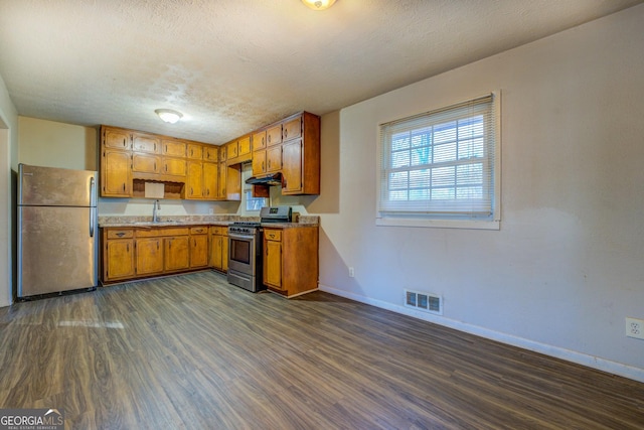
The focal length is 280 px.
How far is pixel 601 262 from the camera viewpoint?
2.02m

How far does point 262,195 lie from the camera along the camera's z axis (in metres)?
5.06

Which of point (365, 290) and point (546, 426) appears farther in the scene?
point (365, 290)

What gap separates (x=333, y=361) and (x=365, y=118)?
2711 millimetres

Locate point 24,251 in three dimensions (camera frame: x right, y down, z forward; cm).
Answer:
(-369, 45, 348)

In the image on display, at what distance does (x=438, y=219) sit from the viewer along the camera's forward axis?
284cm

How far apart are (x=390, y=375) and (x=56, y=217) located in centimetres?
446

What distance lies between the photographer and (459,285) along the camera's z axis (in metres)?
2.69

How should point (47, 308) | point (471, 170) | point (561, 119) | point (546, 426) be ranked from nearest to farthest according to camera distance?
point (546, 426) < point (561, 119) < point (471, 170) < point (47, 308)

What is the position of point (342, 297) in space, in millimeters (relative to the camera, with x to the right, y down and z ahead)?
(271, 1082, 3682)

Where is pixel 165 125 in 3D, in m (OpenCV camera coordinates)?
(-2.45, -1.40, 4.40)

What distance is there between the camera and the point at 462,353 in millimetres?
2221

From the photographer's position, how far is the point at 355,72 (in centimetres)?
276

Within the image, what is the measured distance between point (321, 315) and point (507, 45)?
303 centimetres

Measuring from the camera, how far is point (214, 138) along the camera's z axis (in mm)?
5203

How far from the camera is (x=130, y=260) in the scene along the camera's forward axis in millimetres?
4367

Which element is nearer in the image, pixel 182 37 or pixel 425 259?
pixel 182 37

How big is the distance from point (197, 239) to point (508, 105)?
4931 millimetres

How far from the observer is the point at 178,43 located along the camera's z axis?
229cm

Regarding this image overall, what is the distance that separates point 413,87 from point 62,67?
346 cm

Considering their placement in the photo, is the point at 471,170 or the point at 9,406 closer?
the point at 9,406

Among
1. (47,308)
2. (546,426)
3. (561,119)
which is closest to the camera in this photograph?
(546,426)

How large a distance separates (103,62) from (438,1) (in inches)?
113
